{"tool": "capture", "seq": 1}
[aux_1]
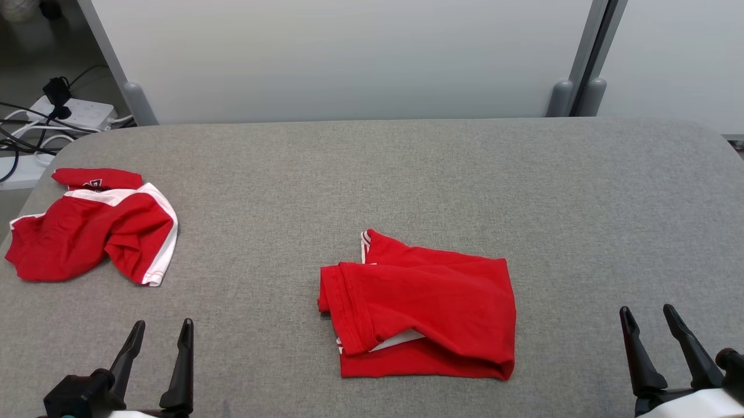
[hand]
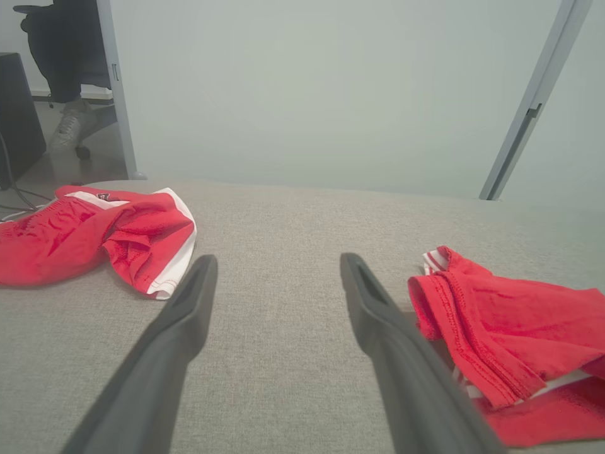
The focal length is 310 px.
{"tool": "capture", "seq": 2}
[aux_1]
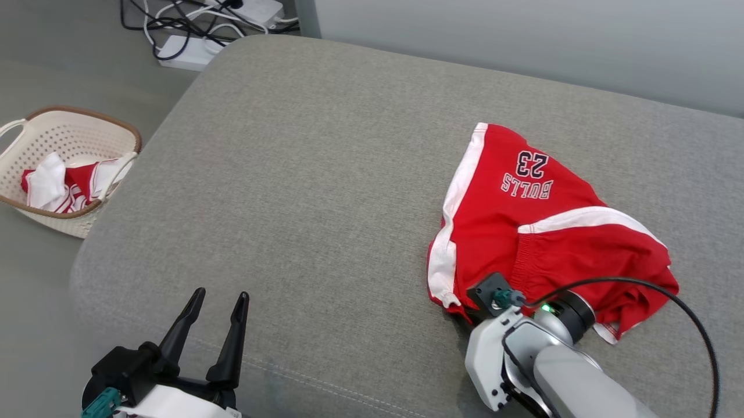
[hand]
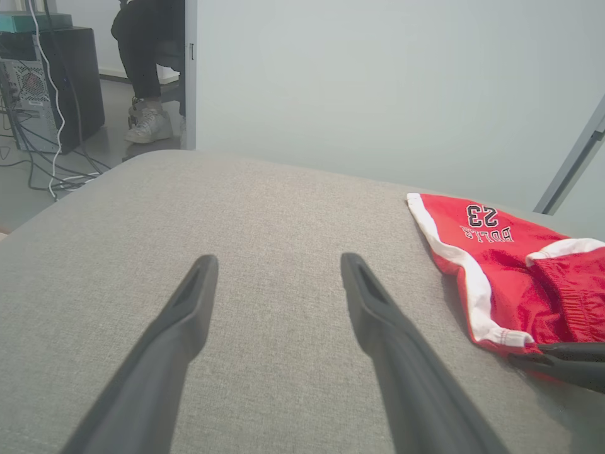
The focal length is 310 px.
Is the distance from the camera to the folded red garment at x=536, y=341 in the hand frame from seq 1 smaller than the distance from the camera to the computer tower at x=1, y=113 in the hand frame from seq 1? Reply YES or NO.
YES

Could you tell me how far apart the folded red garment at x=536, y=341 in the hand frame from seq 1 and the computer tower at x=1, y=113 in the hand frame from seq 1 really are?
181.8 cm

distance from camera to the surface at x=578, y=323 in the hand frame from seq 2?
26.0 cm

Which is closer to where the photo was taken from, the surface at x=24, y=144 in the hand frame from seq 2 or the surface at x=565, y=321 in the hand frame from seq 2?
the surface at x=565, y=321 in the hand frame from seq 2

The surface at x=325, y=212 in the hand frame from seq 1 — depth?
45.8 cm

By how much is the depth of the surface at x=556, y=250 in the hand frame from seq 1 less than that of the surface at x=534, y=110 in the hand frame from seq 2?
34.1 cm

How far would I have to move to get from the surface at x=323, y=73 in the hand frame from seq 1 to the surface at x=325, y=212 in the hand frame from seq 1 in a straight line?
43.7 cm

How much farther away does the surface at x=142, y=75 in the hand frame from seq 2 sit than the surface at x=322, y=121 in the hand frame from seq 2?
69.3 cm

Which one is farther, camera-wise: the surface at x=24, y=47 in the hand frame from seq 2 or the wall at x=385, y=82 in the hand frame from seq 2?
the surface at x=24, y=47 in the hand frame from seq 2

